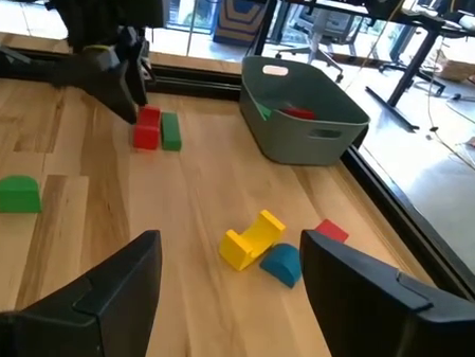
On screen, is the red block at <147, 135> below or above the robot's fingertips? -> above
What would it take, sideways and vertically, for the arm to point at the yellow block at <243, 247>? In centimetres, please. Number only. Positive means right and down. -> 2.7, 10.7
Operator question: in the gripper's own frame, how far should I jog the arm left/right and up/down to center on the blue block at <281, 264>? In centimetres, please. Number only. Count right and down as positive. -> 6.3, 12.6
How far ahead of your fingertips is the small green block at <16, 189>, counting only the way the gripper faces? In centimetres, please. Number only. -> 19.3
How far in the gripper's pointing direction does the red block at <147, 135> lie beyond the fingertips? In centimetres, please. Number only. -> 33.2
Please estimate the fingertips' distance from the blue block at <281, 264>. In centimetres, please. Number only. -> 22.7
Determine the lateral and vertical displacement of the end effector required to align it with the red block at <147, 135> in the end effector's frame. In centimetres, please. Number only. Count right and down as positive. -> -8.0, 3.8
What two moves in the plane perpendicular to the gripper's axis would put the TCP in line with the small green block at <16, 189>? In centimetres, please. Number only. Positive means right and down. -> -17.9, 5.7
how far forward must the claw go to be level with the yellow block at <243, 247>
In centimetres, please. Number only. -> 17.7
